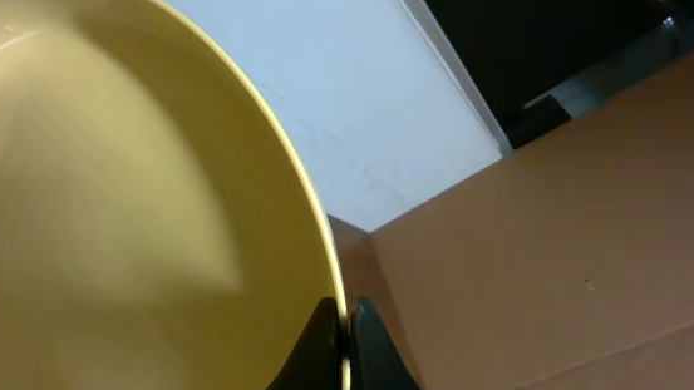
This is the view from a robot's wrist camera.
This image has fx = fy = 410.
For the white wall seen at x=357, y=123 and the yellow plate seen at x=107, y=184, how much farther from the camera is the first? No need to be exact.
About 530mm.

From where the camera sits, does point x=362, y=388 lie nearer than point x=476, y=127?
Yep.

If I'm looking through this camera, how far away is point x=188, y=179? No need to be exact.
About 124mm.

How far off is point x=405, y=243 from whoever took this picture? No need to be exact.
About 933mm.

Can you tell how far point x=581, y=359 is from the camera? No need to be exact.
About 702mm.

What's the distance between point x=188, y=179 and the white wall seen at x=357, y=123? No need to be exact.
About 550mm.

